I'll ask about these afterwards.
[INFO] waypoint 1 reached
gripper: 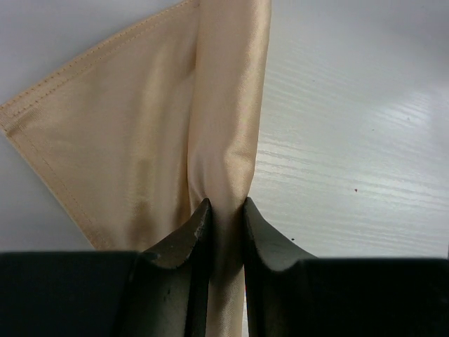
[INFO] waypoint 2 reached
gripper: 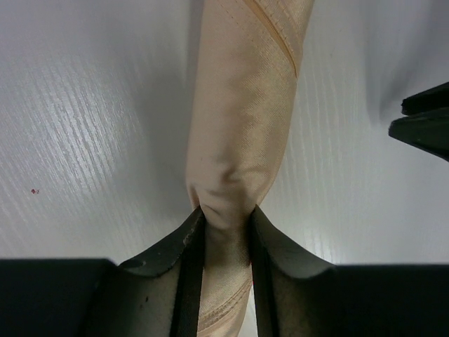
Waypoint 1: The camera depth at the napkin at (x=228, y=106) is 13.7 centimeters.
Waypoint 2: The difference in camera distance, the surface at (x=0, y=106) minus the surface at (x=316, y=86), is -3.3 centimeters.
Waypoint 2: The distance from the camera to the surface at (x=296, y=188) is 16.2 centimeters.
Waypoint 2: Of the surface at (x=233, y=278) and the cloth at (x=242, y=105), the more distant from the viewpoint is the surface at (x=233, y=278).
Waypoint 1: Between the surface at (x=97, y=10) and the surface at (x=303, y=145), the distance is 13.9 centimeters.
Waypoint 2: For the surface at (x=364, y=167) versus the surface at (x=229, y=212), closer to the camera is the surface at (x=229, y=212).
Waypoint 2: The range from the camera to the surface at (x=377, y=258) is 21.3 centimeters.
